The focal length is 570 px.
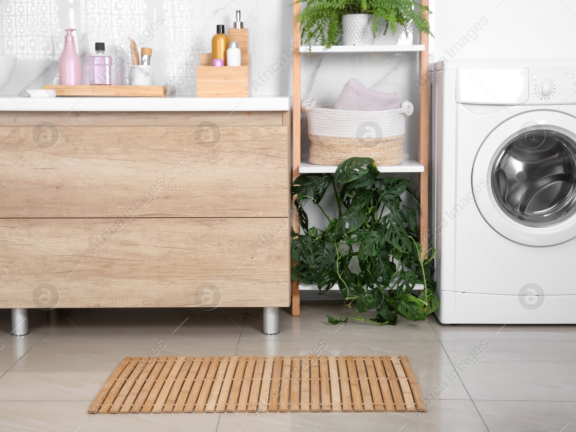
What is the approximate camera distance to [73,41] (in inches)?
79.8

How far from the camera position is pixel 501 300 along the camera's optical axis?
1891 millimetres

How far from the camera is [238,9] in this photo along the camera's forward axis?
2.15 meters

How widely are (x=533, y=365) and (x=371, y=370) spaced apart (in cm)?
46

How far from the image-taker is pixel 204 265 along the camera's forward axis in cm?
173

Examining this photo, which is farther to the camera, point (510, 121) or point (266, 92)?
point (266, 92)

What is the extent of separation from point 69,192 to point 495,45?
64.1 inches

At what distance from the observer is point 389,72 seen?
2200 millimetres

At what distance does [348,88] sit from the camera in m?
1.89

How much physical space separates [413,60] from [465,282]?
883 mm

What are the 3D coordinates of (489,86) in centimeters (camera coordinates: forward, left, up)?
(181, -64, 41)

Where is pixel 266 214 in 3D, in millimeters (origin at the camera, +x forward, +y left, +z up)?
(1705, 66, 5)

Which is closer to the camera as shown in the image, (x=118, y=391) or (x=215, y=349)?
(x=118, y=391)

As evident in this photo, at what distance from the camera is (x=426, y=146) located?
202 centimetres

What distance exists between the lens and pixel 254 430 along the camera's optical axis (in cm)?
127

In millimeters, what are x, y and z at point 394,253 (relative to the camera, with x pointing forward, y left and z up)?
(1906, -359, -125)

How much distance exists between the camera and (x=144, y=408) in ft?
4.46

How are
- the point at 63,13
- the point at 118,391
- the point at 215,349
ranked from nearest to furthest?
the point at 118,391 < the point at 215,349 < the point at 63,13

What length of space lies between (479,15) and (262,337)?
1.44 meters

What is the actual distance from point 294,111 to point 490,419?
1161mm

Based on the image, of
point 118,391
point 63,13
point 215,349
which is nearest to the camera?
point 118,391

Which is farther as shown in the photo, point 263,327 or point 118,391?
point 263,327

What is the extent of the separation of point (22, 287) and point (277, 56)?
1.22 metres
